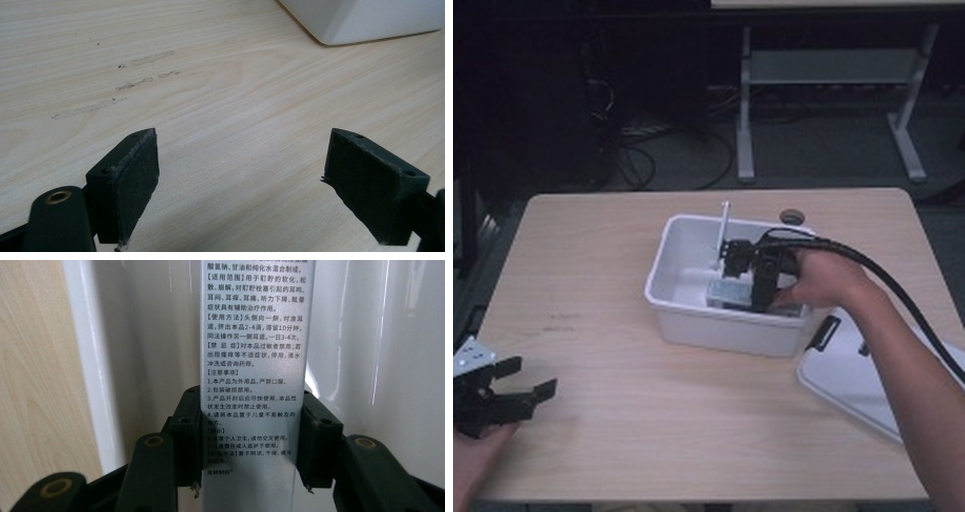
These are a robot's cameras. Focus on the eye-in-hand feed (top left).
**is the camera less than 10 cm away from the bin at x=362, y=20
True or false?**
false

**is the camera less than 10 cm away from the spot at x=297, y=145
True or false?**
false

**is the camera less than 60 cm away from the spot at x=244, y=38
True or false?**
true

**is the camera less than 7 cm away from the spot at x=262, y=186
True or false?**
false

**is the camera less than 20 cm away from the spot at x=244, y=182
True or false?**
true

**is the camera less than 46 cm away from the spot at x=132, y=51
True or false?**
true

